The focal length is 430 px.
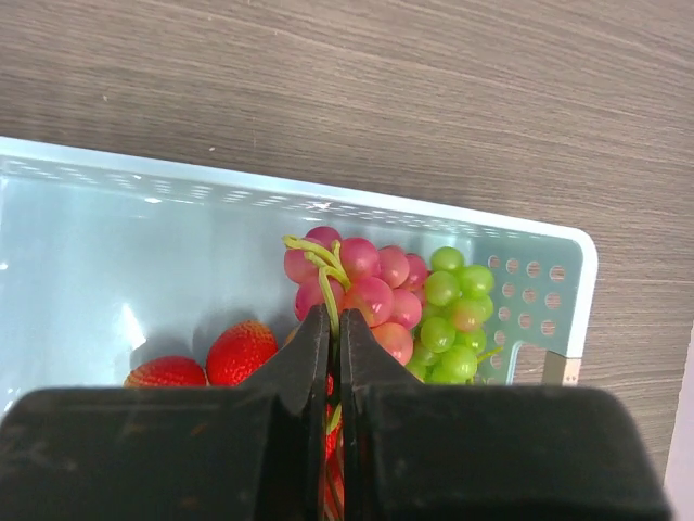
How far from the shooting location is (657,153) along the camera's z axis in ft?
1.112

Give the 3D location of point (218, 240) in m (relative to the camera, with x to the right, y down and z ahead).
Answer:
(-0.065, -0.013, 0.226)

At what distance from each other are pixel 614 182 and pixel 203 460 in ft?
1.237

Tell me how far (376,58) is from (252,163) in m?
0.097

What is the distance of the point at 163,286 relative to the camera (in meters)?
0.219

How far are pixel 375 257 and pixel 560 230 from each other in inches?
3.58

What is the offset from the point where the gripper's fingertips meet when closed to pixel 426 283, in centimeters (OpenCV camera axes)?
(4.9, -0.8, 8.3)

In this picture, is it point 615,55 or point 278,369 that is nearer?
point 278,369

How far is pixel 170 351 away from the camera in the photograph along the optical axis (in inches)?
8.85

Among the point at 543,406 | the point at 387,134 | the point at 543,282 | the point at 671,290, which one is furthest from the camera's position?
the point at 671,290

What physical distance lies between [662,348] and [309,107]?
1.203 feet

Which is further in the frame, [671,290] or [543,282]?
[671,290]

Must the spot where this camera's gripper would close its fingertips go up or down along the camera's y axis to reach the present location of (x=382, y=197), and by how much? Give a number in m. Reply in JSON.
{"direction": "up", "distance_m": 0.045}

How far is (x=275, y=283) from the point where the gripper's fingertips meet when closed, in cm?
9.7

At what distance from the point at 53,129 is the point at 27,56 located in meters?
0.032

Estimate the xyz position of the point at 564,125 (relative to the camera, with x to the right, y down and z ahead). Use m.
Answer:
(0.159, -0.100, 0.302)

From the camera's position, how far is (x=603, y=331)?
34.3 cm

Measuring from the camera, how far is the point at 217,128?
221 millimetres

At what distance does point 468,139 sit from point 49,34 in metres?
0.232

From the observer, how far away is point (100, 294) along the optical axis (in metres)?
0.210

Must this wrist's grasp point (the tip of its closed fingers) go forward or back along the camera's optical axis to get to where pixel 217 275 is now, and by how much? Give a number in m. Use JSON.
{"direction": "forward", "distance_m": 0.078}

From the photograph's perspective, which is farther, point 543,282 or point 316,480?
point 543,282

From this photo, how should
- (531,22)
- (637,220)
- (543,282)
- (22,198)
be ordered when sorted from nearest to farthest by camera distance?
(22,198)
(543,282)
(531,22)
(637,220)

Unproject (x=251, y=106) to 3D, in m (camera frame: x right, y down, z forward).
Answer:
(-0.048, -0.084, 0.226)

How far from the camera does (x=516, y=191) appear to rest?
0.294 m

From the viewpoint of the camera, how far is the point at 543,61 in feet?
0.947

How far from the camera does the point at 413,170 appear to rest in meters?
0.264
